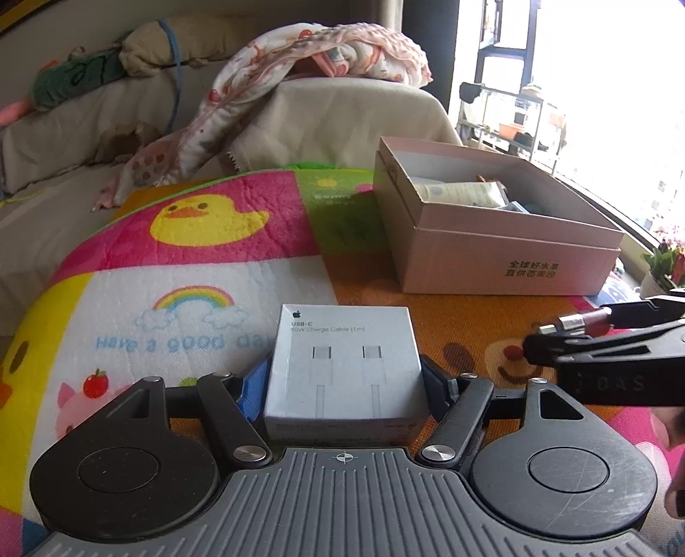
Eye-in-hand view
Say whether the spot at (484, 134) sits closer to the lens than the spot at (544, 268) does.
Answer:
No.
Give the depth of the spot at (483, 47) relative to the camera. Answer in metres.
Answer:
2.217 m.
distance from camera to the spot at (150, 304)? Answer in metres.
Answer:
0.189 m.
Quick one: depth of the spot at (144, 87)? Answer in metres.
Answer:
0.726 m.
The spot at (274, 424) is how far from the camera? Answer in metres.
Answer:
0.107 m.
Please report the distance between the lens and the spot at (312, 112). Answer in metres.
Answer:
0.398 m.
